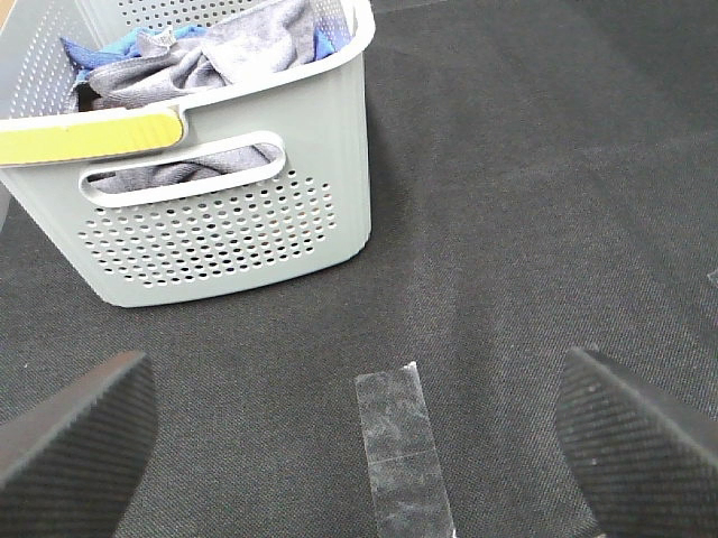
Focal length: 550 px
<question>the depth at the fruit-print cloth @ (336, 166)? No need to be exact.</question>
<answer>No fruit-print cloth in view, so I can't say.</answer>
<question>Find any towel. Give the pixel, then the depth in mm.</question>
<answer>(208, 67), 477 mm</answer>
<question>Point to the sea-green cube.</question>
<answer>This photo doesn't show any sea-green cube.</answer>
<question>Please compute the straight-line distance between the grey basket @ (226, 230) and pixel (285, 84). No need to be exact.</question>
<answer>123 mm.</answer>
